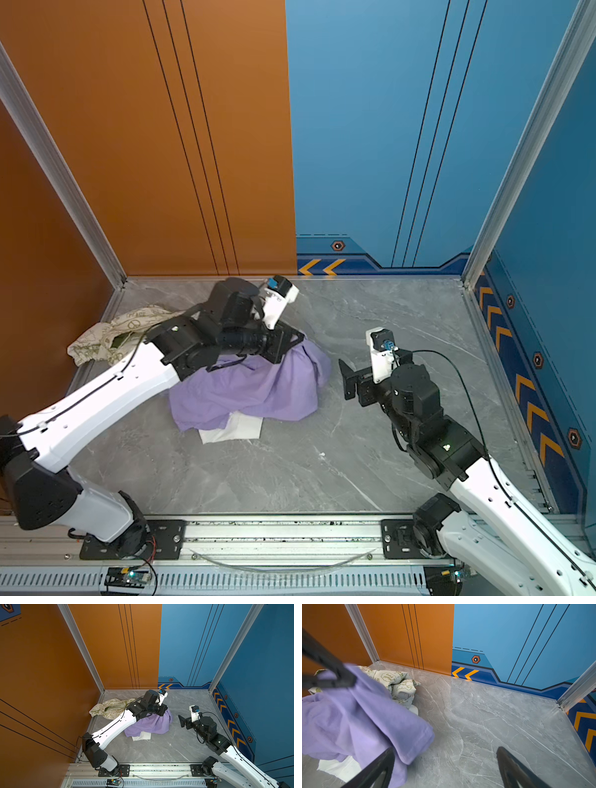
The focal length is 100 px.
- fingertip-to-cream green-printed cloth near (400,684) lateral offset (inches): 6.1 to the left
